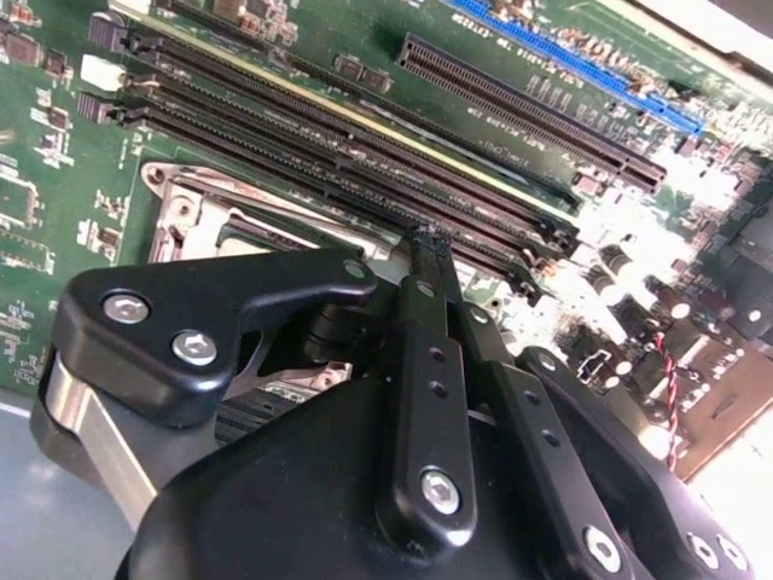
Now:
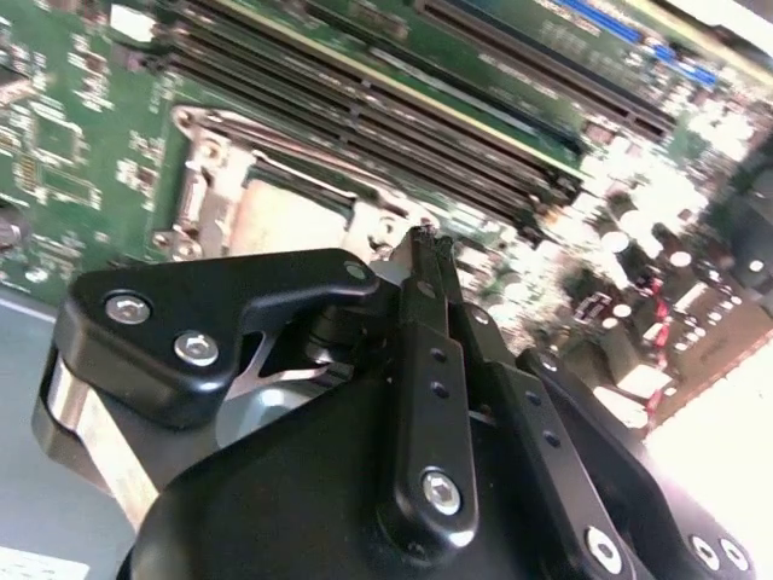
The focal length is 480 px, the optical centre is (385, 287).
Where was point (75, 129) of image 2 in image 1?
[30, 188]
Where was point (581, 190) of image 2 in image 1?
[577, 241]
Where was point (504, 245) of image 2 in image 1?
[497, 303]
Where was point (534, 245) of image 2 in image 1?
[530, 301]
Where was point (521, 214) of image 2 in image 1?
[514, 269]
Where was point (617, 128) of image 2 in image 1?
[608, 180]
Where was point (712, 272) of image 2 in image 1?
[708, 324]
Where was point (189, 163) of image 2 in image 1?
[157, 223]
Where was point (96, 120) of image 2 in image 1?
[54, 177]
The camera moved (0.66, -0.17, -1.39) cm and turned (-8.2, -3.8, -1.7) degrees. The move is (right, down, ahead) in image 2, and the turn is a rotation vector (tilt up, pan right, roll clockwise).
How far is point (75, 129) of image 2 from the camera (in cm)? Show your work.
In image 1: (30, 188)
Lens distortion: small
Without the rotation = (30, 188) rotated by (8.2, 3.8, 1.7) degrees = (68, 110)
Disparity in y = 110 − 129 = -19 px
Pixels from centre = 110 − 287 = -177 px
Depth = (focal length × move down − pixels from centre × move ahead) / disparity = (480 × (-0.17) − (-177) × (-1.39)) / (-19) = (-81.6 − 246.03) / (-19) = -327.63 / (-19) = 17.2 cm
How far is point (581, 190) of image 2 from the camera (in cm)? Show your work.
In image 1: (577, 241)
Lens distortion: small
Without the rotation = (577, 241) rotated by (8.2, 3.8, 1.7) degrees = (623, 174)
Disparity in x = 623 − 581 = 42 px
Pixels from centre = 623 − 385 = 238 px
Depth = (focal length × move right − pixels from centre × move ahead) / disparity = (480 × 0.66 − 238 × (-1.39)) / 42 = (316.8 − (-330.82)) / 42 = 647.62 / 42 = 15.4 cm
